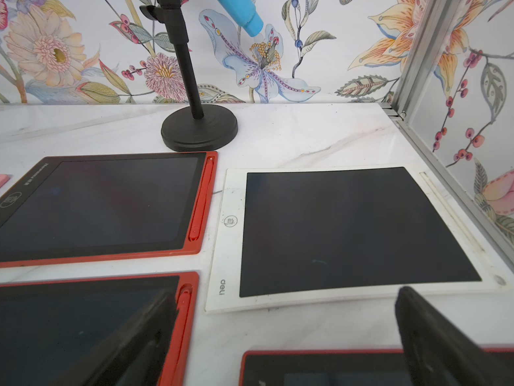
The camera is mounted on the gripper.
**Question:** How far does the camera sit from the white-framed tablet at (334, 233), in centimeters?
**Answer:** 22.0cm

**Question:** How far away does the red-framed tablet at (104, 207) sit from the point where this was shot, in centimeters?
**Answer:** 23.2cm

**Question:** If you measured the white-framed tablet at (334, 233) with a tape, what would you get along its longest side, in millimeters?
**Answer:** 255mm

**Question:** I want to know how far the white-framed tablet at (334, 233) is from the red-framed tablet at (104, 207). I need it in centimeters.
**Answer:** 24.1cm

